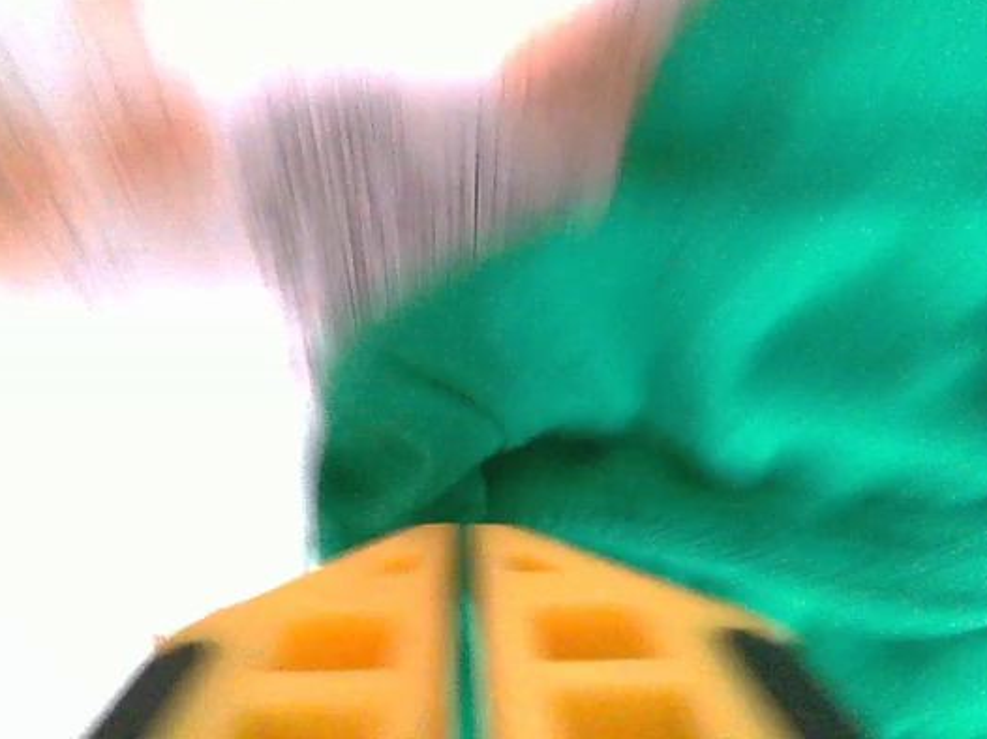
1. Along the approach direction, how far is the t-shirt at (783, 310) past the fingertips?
Something like 93 mm.
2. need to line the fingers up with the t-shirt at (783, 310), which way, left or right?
The answer is right.
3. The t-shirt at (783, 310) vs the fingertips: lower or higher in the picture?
The t-shirt at (783, 310) is higher in the picture.
